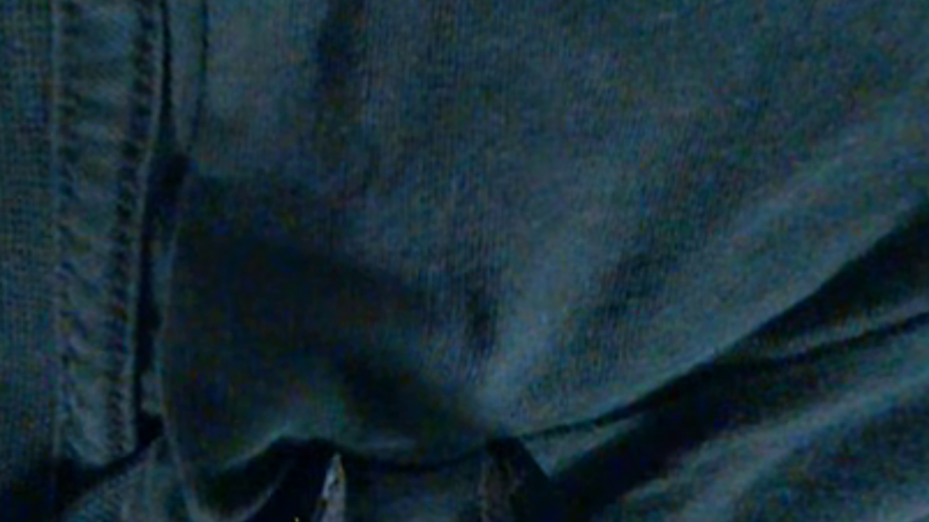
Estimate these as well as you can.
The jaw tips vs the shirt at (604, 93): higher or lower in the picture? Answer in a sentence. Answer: In the picture, the jaw tips appear lower than the shirt at (604, 93).
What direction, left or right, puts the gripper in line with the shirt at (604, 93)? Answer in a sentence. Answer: Aligning the TCP with the shirt at (604, 93) requires a shift to the right.
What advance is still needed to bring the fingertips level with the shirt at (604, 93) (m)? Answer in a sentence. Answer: The fingertips would draw even with the shirt at (604, 93) after a forward move of 0.014 m.
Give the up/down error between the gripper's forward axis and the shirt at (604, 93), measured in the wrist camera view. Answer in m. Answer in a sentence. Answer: The up/down offset of the shirt at (604, 93) from the tool axis, in the end effector's frame, is 0.046 m up.
